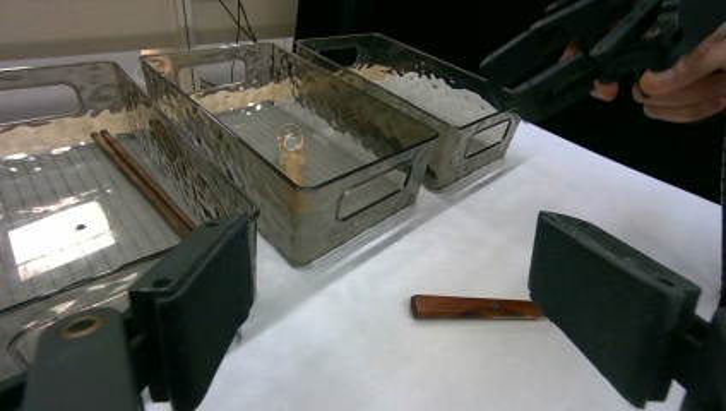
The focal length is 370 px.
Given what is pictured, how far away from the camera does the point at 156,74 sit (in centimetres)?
33.7

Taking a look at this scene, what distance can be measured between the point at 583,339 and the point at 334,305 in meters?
0.20

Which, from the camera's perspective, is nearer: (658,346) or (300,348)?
(658,346)

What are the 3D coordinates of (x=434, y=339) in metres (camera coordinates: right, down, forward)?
(0.048, 0.091, 0.251)

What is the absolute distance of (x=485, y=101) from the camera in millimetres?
468

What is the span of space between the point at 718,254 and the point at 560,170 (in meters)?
0.17

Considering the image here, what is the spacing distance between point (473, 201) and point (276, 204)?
0.22 metres

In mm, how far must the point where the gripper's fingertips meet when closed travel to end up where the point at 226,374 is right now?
161

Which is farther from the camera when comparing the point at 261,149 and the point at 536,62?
the point at 261,149

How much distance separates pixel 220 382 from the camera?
0.21 metres

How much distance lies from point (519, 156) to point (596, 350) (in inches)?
17.67

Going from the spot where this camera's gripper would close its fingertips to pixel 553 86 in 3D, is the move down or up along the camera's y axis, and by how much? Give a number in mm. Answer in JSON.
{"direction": "up", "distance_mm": 74}

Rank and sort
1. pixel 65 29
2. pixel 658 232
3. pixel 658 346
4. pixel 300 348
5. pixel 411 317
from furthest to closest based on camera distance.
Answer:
pixel 65 29 > pixel 658 232 > pixel 411 317 > pixel 300 348 > pixel 658 346

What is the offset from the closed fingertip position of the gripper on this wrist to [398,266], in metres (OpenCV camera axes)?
(0.019, 0.041, 0.186)

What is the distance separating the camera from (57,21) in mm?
957

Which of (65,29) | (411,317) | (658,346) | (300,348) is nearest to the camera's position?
(658,346)

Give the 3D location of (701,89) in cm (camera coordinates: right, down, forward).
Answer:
(20.6, -7.1, 22.5)

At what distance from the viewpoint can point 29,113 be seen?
32.9 centimetres

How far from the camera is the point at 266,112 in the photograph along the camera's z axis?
466mm

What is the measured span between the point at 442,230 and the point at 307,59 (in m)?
0.28

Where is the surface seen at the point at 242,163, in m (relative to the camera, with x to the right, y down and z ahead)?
(-0.090, -0.032, 0.276)

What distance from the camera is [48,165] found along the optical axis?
1.069 feet

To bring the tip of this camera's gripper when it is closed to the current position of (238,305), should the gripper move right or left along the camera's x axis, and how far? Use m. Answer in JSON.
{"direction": "left", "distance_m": 0.040}

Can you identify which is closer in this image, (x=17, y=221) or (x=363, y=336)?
(x=363, y=336)

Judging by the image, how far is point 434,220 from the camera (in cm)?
35.4

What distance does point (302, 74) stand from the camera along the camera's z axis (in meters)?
0.43

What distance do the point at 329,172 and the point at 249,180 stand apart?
0.12 meters
